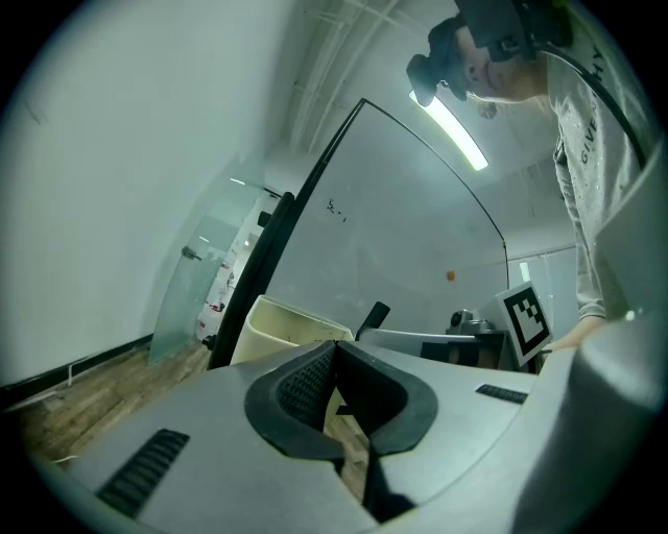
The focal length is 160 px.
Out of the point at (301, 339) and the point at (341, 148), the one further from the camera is the point at (341, 148).
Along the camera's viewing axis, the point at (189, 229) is 119 cm out.
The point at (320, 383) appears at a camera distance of 8 cm.
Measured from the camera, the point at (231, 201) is 172 cm away.
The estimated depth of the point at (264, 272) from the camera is 23 cm.
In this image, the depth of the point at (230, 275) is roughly 203 cm.
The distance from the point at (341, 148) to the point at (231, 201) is 200 cm.
